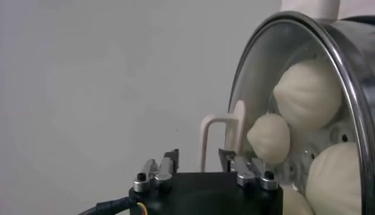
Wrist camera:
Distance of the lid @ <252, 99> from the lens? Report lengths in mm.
Roughly 314 mm
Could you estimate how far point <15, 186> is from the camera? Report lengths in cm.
Roughly 57.6 cm
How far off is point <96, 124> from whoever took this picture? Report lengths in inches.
Roughly 21.9 in
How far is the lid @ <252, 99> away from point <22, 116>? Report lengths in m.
Roughly 0.628 m
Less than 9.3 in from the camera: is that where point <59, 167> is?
Nope
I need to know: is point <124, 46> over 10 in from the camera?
Yep
